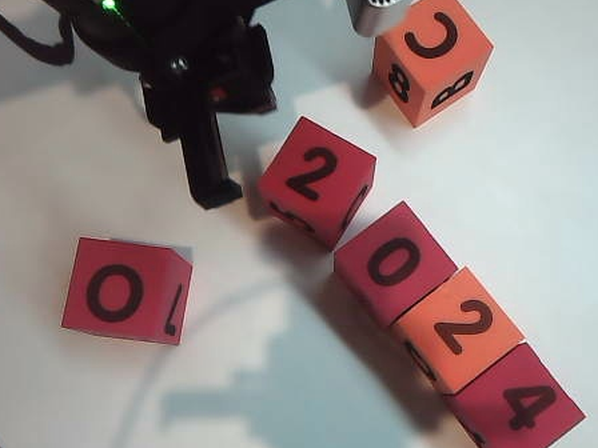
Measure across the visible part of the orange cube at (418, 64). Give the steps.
True span ≈ 6.5 cm
Edges: (388, 88), (474, 23)
Apparent span = √((474 − 388)² + (88 − 23)²) = 108 px
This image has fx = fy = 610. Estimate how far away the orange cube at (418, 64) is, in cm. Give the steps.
Distance = focal length × true span ÷ apparent span = 610 × 6.5 ÷ 108 = 36.7 cm
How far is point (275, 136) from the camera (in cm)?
40.0
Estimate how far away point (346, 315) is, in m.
0.381
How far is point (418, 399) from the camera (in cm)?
37.3
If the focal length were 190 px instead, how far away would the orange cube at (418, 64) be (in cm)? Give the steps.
Distance = focal length × true span ÷ apparent span = 190 × 6.5 ÷ 108 = 11.4 cm
